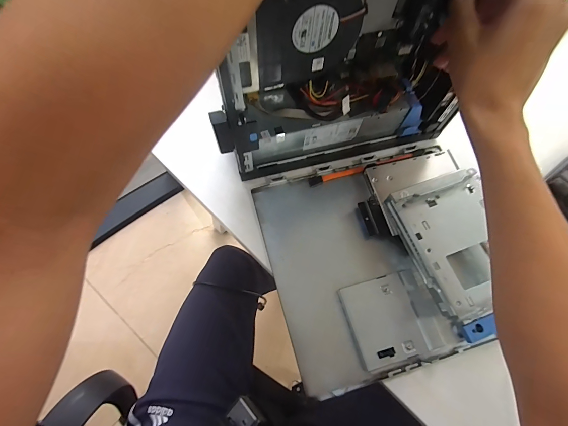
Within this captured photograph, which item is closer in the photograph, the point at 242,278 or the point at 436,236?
the point at 436,236

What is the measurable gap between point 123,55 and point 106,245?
119.8 centimetres

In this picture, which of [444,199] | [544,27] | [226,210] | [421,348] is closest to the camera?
[544,27]

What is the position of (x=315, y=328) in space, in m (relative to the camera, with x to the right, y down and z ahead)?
(0.037, 0.136, 0.348)

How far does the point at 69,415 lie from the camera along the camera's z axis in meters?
0.399

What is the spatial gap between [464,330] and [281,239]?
24.0cm

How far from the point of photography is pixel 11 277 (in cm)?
9.0

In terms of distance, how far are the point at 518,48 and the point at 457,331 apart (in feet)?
0.973

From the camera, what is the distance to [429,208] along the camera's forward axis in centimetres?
36.0

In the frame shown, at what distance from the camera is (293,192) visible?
1.365 ft

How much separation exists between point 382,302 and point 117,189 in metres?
0.316

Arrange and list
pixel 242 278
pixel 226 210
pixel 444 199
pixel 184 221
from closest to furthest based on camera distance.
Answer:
pixel 444 199
pixel 226 210
pixel 242 278
pixel 184 221

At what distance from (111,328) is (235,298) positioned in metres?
0.687

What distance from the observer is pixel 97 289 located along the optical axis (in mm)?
1036

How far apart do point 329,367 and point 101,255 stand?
1042mm

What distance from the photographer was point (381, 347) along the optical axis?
1.082ft

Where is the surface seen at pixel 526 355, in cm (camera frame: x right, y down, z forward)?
(18.2, 10.7, 22.0)

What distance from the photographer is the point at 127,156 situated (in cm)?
11.8

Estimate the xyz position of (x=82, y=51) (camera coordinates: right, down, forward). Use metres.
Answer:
(-0.061, -0.049, 0.088)

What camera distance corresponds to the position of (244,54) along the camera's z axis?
255 millimetres

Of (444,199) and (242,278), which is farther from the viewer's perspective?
(242,278)

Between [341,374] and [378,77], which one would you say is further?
[378,77]

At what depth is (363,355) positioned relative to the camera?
328 millimetres
